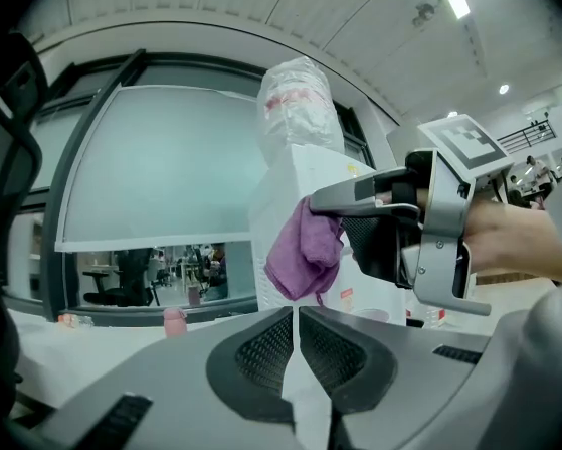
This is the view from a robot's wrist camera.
distance from camera to the dispenser at (302, 173)? Use centimetres. Roughly is fine. Tell me briefly. I'd estimate 22 cm.
Estimate depth: the point at (212, 290). Use centimetres. Roughly is fine. Tell me briefly. Maybe 77 cm.
So how far away from us is the point at (270, 191) in this picture? Use centimetres. Roughly is fine. Tell me briefly. The depth is 29 cm.
How far off is the point at (231, 226) from whoever took this picture? Use centimetres. Roughly is fine. Tell me briefly. Around 82 cm.
How far off is the point at (418, 310) from whoever took this picture? Use centimetres. Roughly is fine. Tell me briefly. Close to 57 cm.
So how far away from us is the point at (375, 138) in this picture? Use centimetres. Roughly is fine. Tell me briefly. The camera is 147 cm from the point at (375, 138).
Quick one: depth of the point at (410, 298)? Use centimetres. Roughly is fine. Tell me briefly. Approximately 65 cm.
